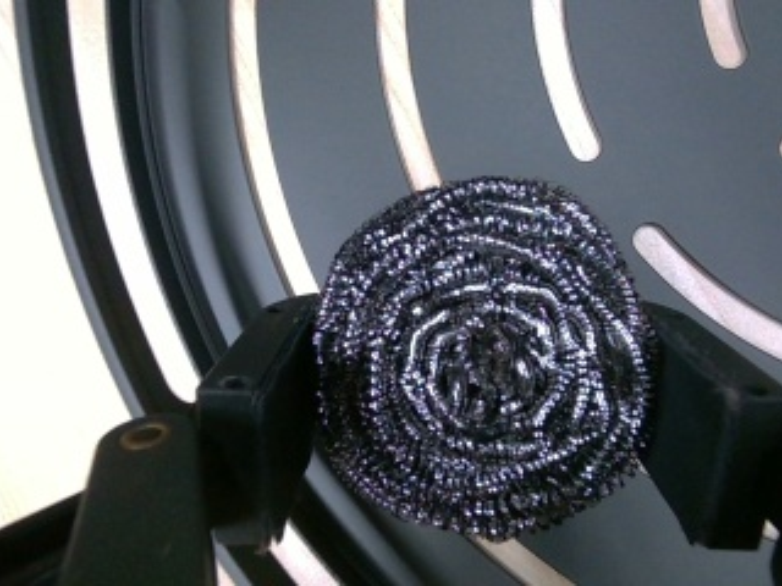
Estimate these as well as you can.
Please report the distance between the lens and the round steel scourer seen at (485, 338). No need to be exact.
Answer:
The round steel scourer seen at (485, 338) appears at a camera distance of 7 cm.
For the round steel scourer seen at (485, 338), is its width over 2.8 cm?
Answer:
Yep.
